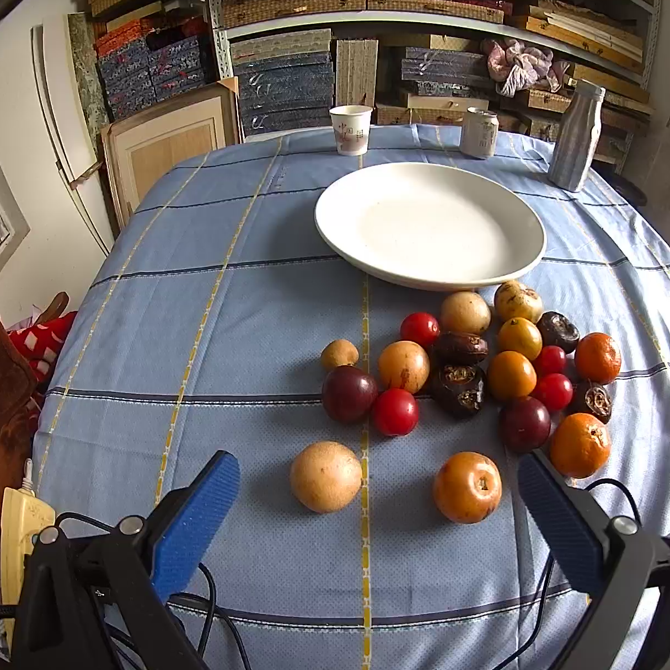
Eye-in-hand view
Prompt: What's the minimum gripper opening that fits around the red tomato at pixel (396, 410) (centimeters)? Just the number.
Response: 3.1

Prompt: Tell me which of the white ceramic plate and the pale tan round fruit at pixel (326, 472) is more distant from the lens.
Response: white ceramic plate

